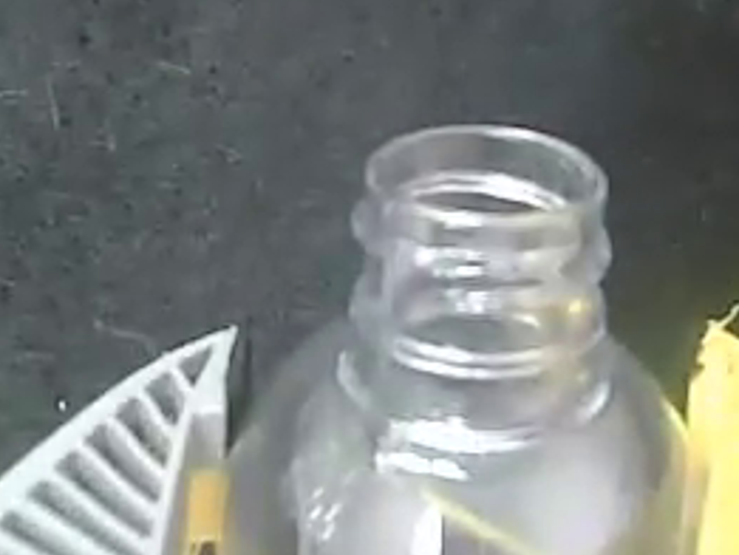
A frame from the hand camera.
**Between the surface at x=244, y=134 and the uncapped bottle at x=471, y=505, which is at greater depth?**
The surface at x=244, y=134

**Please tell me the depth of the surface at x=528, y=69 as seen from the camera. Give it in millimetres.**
137 mm

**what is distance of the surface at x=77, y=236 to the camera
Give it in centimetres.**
15.4 cm

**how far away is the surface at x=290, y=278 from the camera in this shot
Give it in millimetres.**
151 mm

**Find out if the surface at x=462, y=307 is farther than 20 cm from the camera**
No

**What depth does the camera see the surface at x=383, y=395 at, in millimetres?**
100 mm

